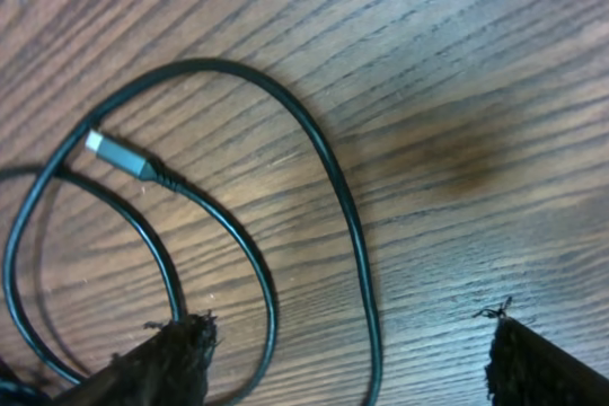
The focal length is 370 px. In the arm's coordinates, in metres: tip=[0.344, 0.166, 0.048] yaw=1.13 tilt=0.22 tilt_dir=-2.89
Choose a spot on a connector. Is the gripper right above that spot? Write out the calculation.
Connector: pixel (120, 153)
Spot straight below the gripper: (377, 253)
Offset right in the image ≈ -0.107 m
Offset up in the image ≈ 0.039 m
Image right, in the arm's axes = (cos(yaw), sin(yaw)) = (cos(1.13), sin(1.13)) = (0.427, 0.904)
Image up, in the arm's axes = (-sin(yaw), cos(yaw)) = (-0.904, 0.427)
Move = offset right × image right + offset up × image up = -0.107 × (0.427, 0.904) + 0.039 × (-0.904, 0.427) = (-0.081, -0.080) m
New position = tip + move = (0.344, 0.166) + (-0.081, -0.080) = (0.263, 0.086) m
Length of the move = √((-0.081)² + (-0.080)²) = 0.114 m
Lined up (within 0.02 m)? 0.114 ≥ 0.02, so no
